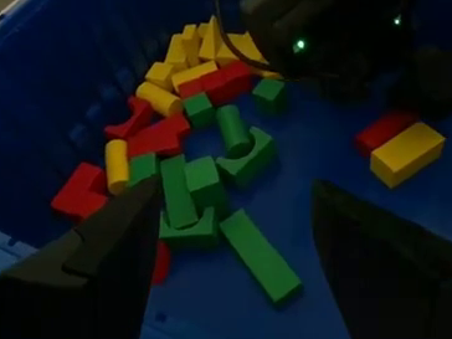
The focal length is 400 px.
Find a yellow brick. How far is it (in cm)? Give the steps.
Position in the image: (411, 150)
Edge pixels: (376, 174), (438, 133)
Apparent span = sqrt((438 - 376)^2 + (174 - 133)^2) = 74 px
Real span ≈ 6.9 cm
Depth = focal length * real span / apparent span = 400 * 6.9 / 74 = 37.3 cm
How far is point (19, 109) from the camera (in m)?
0.42
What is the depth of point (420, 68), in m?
0.36
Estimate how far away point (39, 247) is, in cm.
43.6
